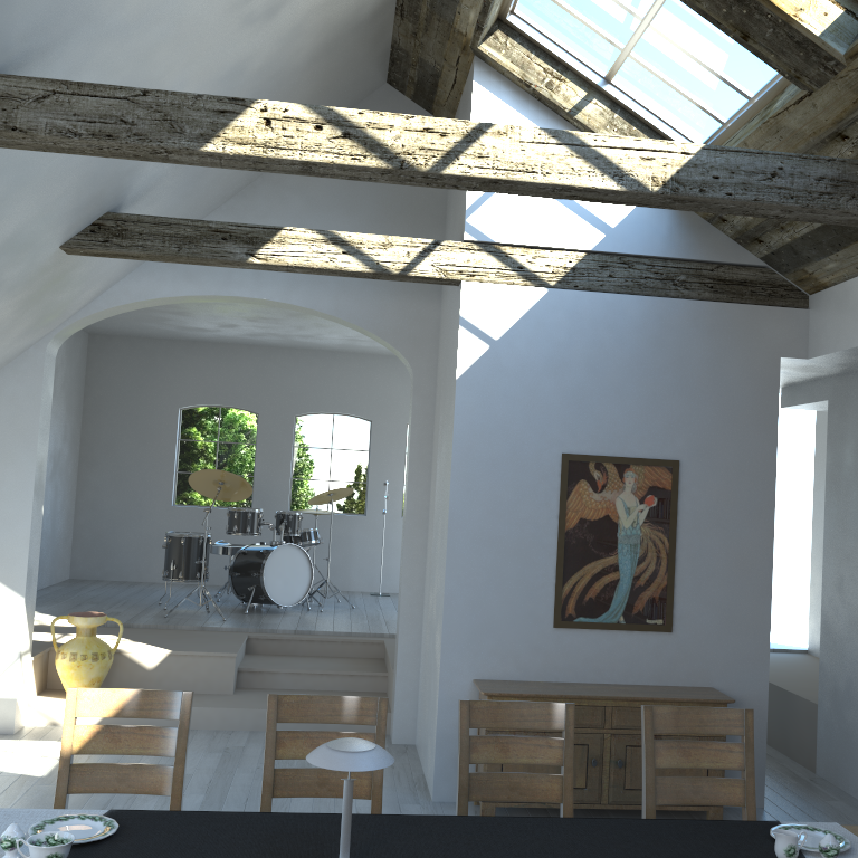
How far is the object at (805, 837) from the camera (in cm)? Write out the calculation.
Edge pixels: (773, 826), (847, 850)
Real size ~ 25.7 cm
Apparent size = sqrt((847 - 773)**2 + (850 - 826)**2) = 78 px
Focal length ~ 990 px
Depth = focal length * real size / apparent size = 990 * 25.7 / 78 = 326.2 cm
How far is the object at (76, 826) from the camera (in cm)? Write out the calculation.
Edge pixels: (30, 828), (118, 828)
Real size ~ 26.3 cm
Apparent size = 118 - 30 = 88 px
Depth = focal length * real size / apparent size = 990 * 26.3 / 88 = 295.9 cm
